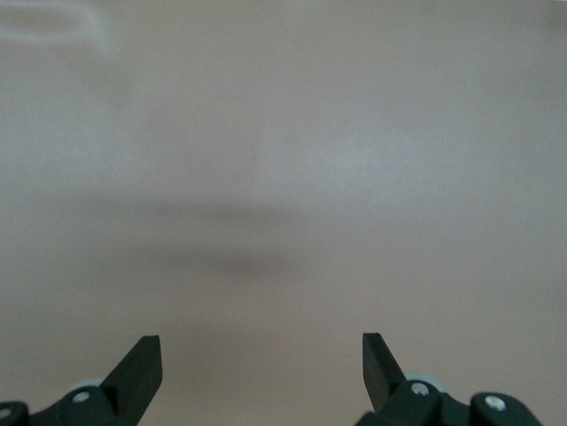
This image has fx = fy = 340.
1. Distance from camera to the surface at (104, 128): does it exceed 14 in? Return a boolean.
True
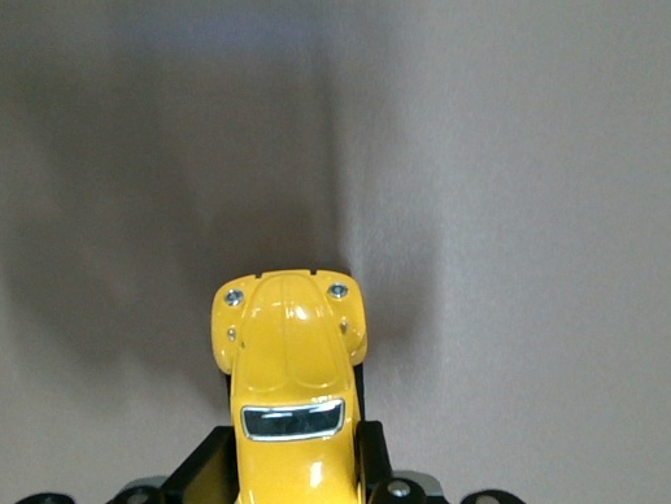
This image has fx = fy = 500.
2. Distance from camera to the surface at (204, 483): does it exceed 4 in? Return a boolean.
True
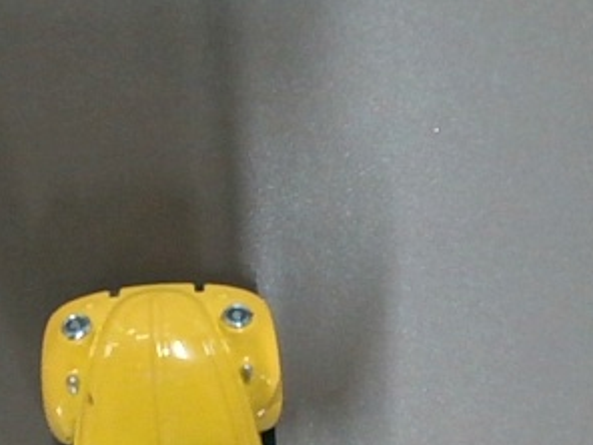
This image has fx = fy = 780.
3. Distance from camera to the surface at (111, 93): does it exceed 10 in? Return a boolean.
False
